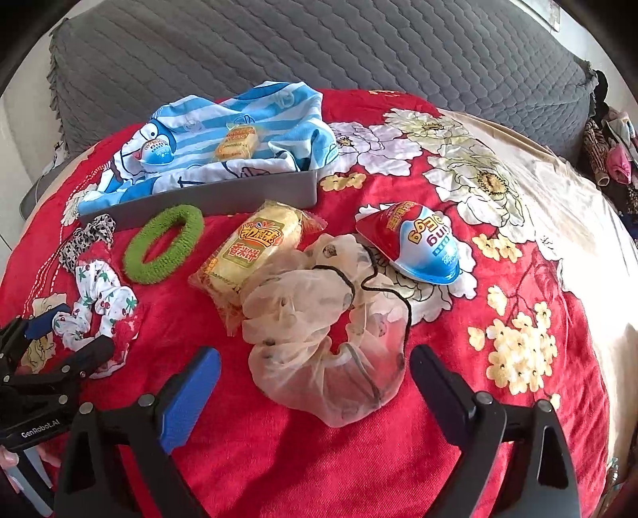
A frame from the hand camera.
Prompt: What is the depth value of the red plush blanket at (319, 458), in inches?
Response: approx. 3.9 inches

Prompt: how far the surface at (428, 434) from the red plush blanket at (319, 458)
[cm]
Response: approx. 5.8 centimetres

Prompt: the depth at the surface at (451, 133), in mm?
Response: approx. 275 millimetres

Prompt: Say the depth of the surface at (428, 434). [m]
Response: approx. 0.101 metres

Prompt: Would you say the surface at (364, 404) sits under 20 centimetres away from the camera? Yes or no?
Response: yes

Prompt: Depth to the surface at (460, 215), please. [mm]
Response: approx. 186 millimetres

